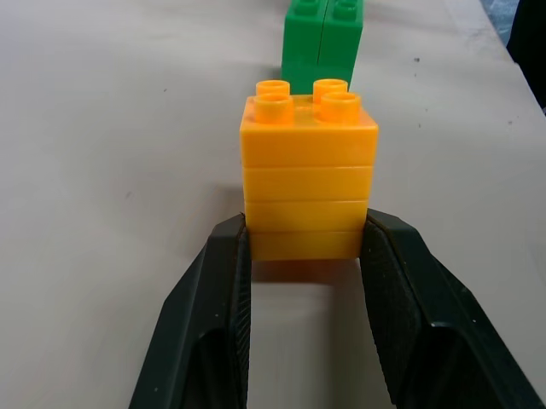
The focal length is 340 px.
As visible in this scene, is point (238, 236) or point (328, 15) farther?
point (328, 15)

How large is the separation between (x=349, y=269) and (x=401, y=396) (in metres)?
0.034

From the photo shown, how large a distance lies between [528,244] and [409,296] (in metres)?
0.074

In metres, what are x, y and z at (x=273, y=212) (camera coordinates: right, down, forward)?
(0.000, 0.002, 0.090)

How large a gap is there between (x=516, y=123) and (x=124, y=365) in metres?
0.187

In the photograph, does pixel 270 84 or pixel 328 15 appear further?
pixel 328 15

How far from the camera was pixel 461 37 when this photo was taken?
216 millimetres

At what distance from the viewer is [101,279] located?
95mm

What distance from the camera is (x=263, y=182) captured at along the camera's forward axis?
0.086 m

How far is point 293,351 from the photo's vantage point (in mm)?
85

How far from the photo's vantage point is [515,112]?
0.540 feet

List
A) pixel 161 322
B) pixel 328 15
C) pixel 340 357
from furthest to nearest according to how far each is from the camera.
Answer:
pixel 328 15 > pixel 340 357 > pixel 161 322

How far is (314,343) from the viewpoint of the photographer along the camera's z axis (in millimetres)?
86

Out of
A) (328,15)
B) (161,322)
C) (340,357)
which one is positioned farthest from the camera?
(328,15)

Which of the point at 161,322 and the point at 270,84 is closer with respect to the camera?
the point at 161,322

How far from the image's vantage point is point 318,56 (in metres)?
0.140

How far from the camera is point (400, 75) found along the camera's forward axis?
0.583 ft

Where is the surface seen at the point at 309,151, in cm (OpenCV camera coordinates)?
(0.9, -1.3, 8.2)

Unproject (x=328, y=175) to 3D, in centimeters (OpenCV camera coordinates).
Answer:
(1.4, -0.7, 8.5)

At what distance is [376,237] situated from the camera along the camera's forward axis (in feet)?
0.280

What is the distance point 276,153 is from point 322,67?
7.9 cm

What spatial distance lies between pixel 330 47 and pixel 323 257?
3.50 inches
